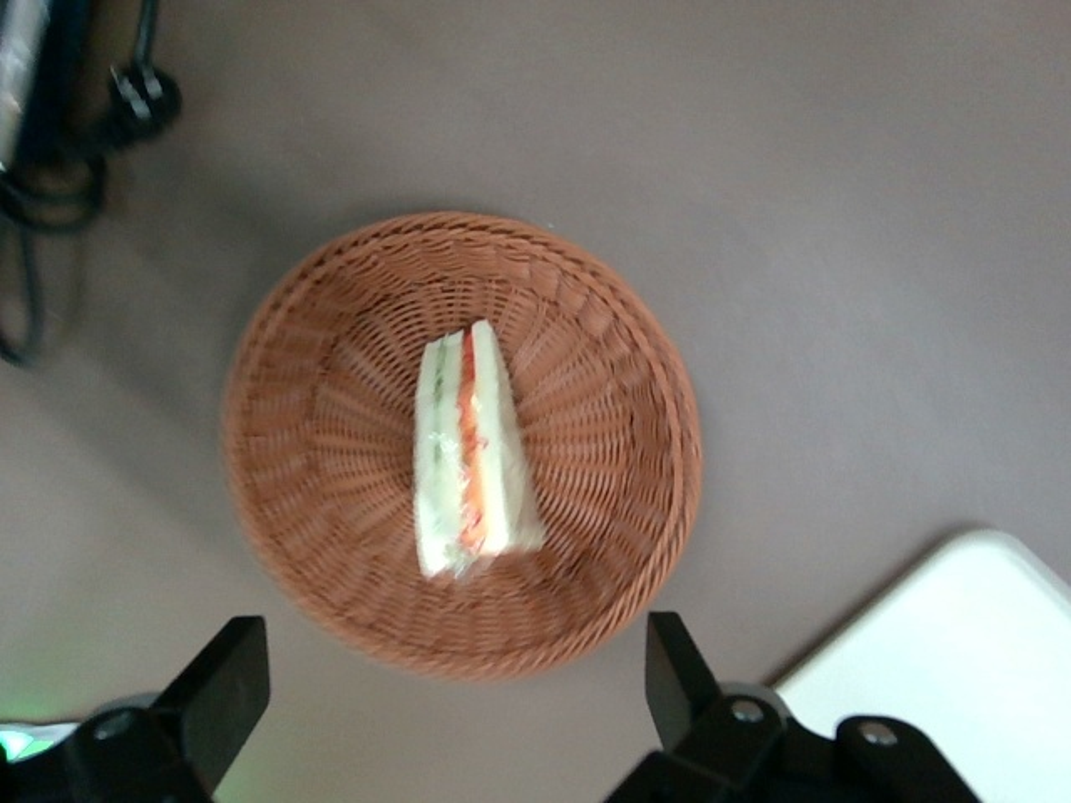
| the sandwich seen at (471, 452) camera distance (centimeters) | 34.4 |
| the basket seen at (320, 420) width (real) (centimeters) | 28.8 |
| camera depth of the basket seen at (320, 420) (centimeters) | 43.5 |
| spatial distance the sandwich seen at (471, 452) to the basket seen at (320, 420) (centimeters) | 14.4 |
